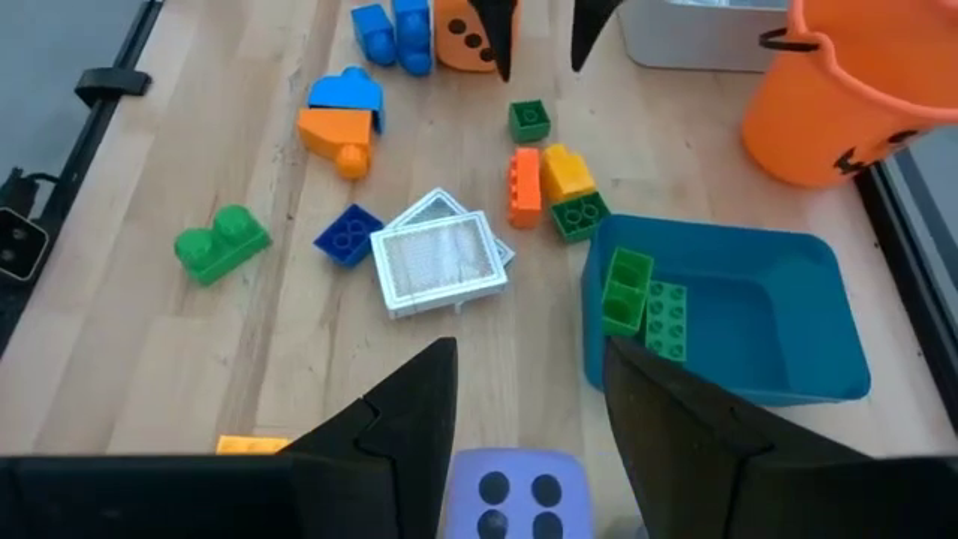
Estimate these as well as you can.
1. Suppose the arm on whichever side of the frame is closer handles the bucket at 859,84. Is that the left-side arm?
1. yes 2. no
2. no
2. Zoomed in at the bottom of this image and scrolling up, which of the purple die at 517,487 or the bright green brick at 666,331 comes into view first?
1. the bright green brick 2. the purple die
2. the purple die
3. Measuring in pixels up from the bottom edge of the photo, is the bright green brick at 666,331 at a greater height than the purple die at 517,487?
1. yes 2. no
1. yes
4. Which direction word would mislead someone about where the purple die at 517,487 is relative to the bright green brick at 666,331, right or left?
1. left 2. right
2. right
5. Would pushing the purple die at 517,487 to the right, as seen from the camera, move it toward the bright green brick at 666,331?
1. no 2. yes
2. yes
